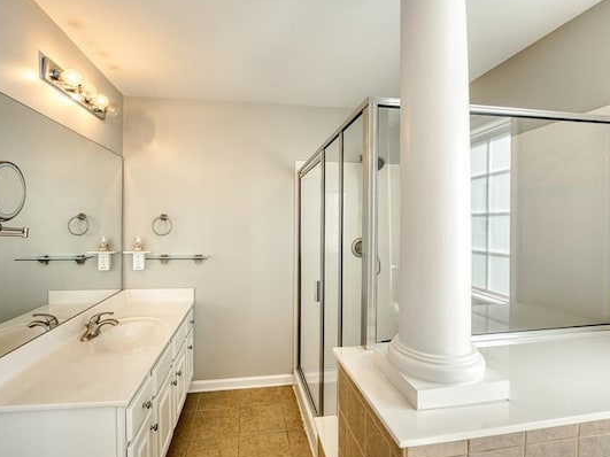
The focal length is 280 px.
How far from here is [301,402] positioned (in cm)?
225

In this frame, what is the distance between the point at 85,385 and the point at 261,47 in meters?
1.96

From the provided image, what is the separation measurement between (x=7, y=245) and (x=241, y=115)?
1.84 metres

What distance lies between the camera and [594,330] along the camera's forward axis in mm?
1415

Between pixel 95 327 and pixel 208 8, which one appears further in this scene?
pixel 95 327

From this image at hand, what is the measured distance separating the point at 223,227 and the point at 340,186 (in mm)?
1334

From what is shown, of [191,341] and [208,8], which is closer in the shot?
[208,8]

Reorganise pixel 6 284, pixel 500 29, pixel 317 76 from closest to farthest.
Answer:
pixel 6 284, pixel 500 29, pixel 317 76

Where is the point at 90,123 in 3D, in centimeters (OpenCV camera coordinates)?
(-146, -71, 179)

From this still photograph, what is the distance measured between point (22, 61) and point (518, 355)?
247cm

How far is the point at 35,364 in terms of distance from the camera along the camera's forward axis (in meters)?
1.28

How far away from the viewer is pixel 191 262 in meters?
2.39

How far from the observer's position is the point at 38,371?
4.04 feet

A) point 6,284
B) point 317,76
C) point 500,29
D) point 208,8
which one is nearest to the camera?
point 6,284

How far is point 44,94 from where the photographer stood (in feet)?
4.45

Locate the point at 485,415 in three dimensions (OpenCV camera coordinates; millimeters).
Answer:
(451, 469, 749)

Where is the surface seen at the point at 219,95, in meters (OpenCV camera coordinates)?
(-0.72, -1.12, 2.30)

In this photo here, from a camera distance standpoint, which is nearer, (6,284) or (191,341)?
(6,284)

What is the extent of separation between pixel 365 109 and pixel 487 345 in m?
1.11

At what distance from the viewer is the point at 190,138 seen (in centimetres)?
236

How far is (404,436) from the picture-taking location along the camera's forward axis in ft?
2.17

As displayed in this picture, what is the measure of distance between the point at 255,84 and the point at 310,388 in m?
2.34

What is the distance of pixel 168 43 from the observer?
1613 millimetres
